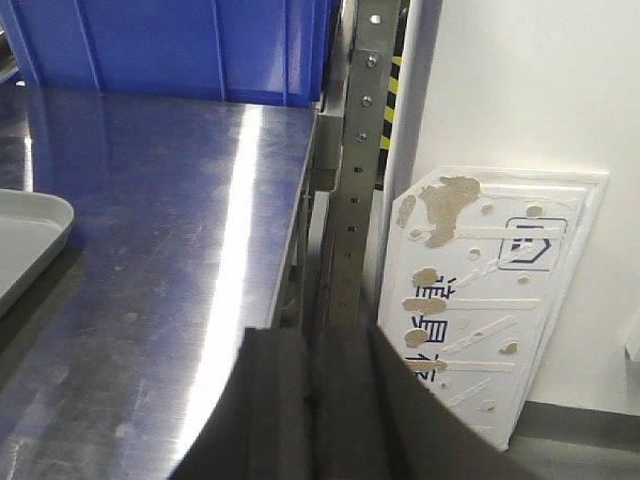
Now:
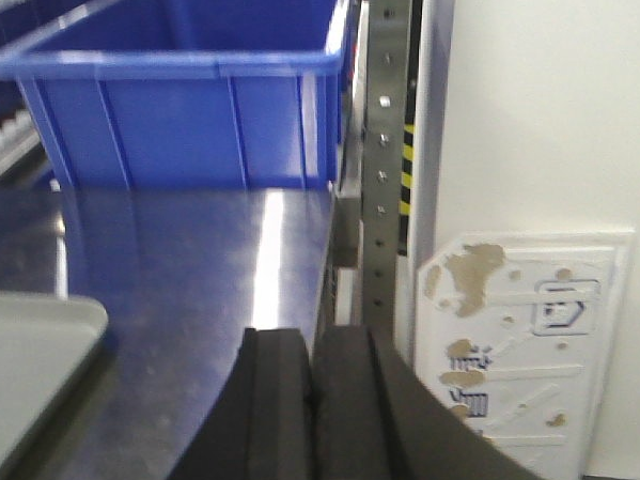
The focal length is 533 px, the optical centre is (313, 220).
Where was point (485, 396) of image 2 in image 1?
[444, 323]
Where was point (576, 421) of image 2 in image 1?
[526, 351]
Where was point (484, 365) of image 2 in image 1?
[447, 294]
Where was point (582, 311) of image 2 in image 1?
[547, 248]
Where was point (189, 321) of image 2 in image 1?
[159, 224]
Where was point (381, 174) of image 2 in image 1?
[366, 97]
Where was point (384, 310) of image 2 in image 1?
[355, 236]
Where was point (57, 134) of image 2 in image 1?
[22, 28]
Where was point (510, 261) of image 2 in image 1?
[484, 196]
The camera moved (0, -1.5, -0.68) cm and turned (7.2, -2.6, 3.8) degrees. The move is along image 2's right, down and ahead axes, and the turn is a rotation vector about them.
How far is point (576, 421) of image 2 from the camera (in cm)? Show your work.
Match in image 1: (526, 351)
Lens distortion: small
With the camera's turn undone = (526, 351) rotated by (-7.2, 2.6, -3.8) degrees = (575, 412)
Parallax in y = 412 - 421 = -9 px, too small to triangulate
Depth by eye ≈ 90.1 cm
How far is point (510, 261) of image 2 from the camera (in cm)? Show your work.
Match in image 1: (484, 196)
Lens distortion: small
With the camera's turn undone = (484, 196) rotated by (-7.2, 2.6, -3.8) degrees = (511, 251)
Parallax in y = 251 - 261 = -10 px
Pixels from centre = 251 - 220 = 31 px
Depth = (focal length · move down - pixels from centre · move ahead) / parallax = (533 · (-1.5) - 31 · (-0.68)) / (-10) = (-799.5 - (-21.08)) / (-10) = -778.42 / (-10) = 77.8 cm
